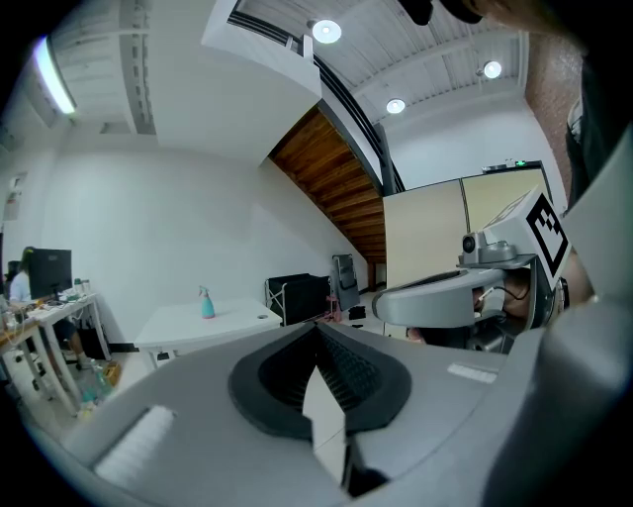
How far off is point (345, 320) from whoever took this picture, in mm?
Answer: 2275 mm
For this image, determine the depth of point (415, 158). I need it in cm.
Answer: 318.9 cm
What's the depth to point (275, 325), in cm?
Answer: 81.7 cm
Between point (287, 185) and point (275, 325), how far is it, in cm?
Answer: 217.8 cm
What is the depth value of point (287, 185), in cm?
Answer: 235.4 cm
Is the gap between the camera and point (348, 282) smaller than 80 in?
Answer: no
